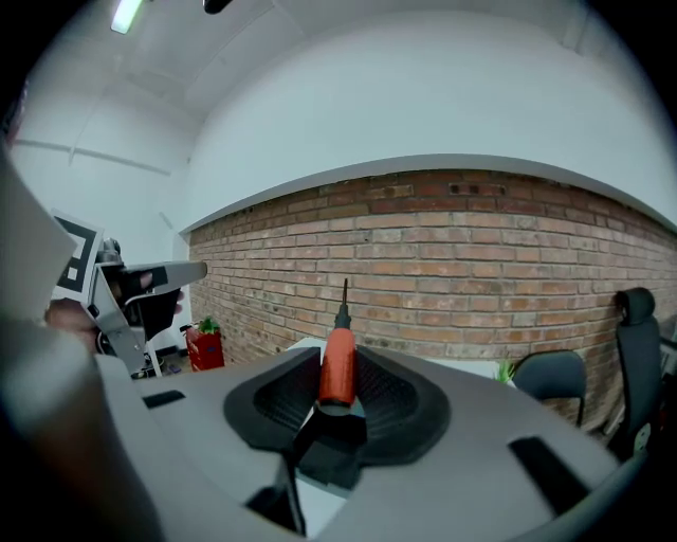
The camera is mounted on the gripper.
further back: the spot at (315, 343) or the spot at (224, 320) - the spot at (224, 320)
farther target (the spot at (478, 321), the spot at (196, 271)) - the spot at (478, 321)
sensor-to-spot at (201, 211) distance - 950 mm
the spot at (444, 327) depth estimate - 477 mm
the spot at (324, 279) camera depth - 669 mm
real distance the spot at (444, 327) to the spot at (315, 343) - 506 mm
